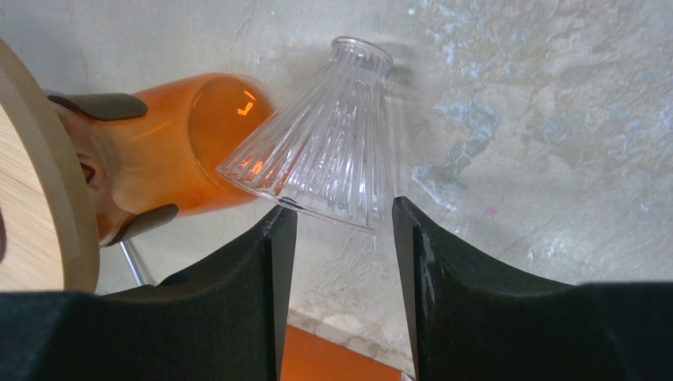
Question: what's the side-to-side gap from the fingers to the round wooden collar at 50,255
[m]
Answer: left by 0.090 m

